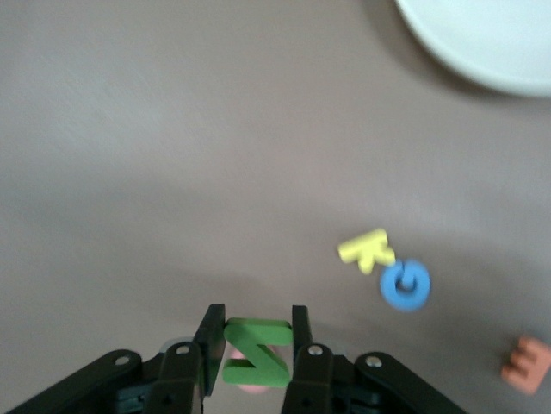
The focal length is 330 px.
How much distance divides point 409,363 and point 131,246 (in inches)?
8.25

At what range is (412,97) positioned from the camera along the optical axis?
0.756ft

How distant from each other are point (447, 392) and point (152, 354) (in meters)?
0.206

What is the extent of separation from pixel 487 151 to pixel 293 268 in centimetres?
15.8

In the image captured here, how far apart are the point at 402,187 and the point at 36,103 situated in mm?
262

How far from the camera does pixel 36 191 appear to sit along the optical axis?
232mm

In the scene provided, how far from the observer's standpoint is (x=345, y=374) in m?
0.112

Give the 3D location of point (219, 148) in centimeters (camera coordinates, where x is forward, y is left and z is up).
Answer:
(23.1, 4.0, 4.3)

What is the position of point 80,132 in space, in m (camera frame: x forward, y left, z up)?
(0.232, 0.138, 0.055)

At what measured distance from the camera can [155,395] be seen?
8.8 cm

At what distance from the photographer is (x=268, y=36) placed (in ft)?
0.759

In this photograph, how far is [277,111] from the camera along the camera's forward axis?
0.758 feet

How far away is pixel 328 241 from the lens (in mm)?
231

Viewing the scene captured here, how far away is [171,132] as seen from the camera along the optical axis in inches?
9.11

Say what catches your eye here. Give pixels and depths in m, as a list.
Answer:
- green letter (256, 352): 0.149 m
